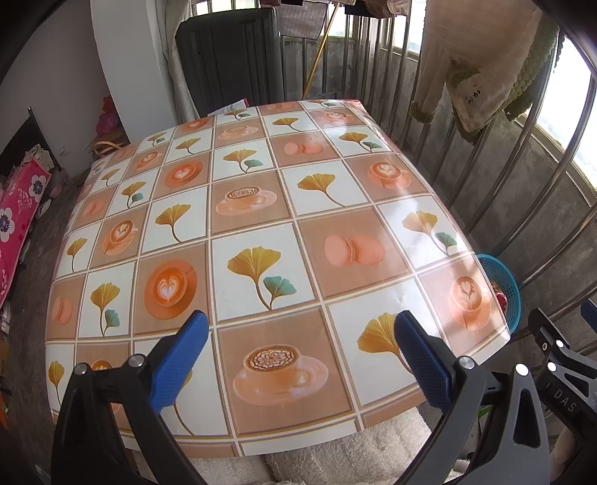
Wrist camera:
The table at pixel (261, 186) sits 283 millimetres from the camera.
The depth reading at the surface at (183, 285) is 205 millimetres.
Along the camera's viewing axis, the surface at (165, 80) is 687 millimetres out.
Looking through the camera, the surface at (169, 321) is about 185 millimetres away.
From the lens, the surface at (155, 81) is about 662 millimetres away.
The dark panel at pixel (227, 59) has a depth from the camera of 726 millimetres.
